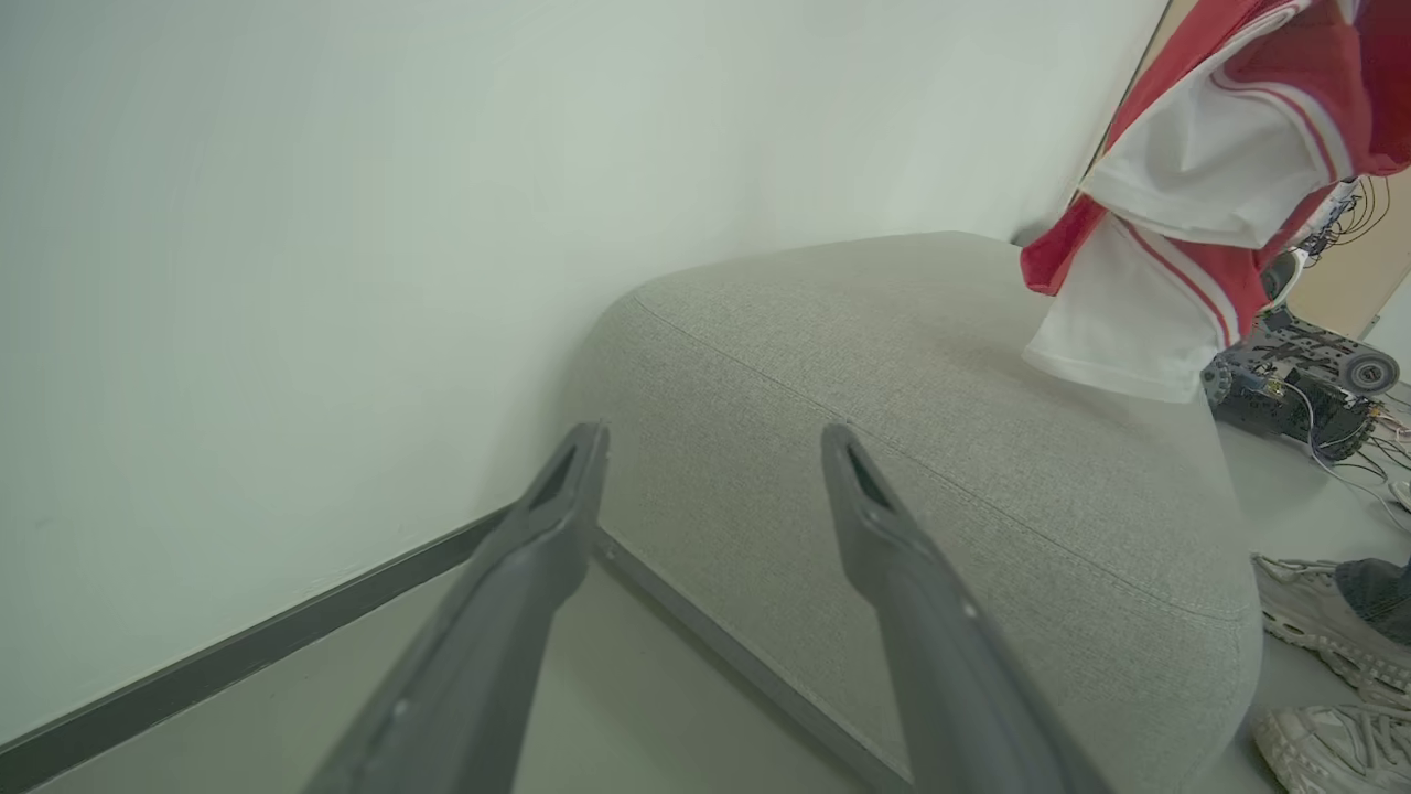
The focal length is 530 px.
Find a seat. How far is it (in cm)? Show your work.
Position in the image: (938, 387)
Edge pixels: (628, 293), (1240, 716)
Span in the image = sqrt((1240 - 628)^2 + (716 - 293)^2) = 744 px
True span ≈ 50.7 cm
Distance from the camera = focal length * true span / span in the image = 530 * 50.7 / 744 = 36.1 cm
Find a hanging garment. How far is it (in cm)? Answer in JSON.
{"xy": [1191, 220], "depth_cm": 30.5}
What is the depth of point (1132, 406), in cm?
43.7
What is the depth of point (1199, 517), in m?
0.337
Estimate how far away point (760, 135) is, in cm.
58.7
